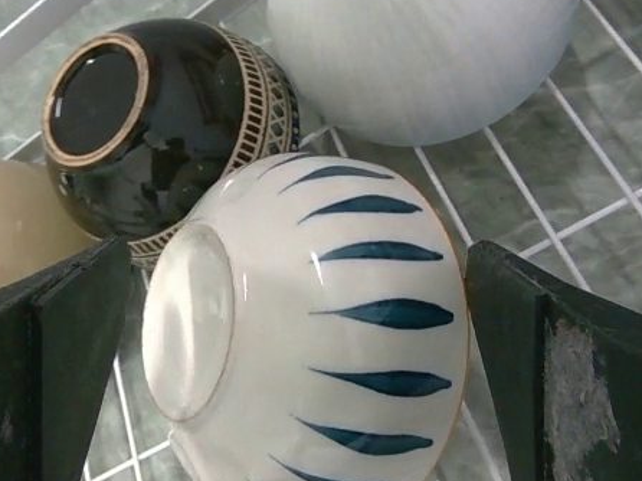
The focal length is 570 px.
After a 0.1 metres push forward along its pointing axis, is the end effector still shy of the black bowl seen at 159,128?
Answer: No
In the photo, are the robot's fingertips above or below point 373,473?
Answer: Above
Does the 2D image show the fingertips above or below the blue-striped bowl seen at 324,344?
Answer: Above
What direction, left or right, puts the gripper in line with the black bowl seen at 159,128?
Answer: Left
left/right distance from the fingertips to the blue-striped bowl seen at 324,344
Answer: 0.004 metres right
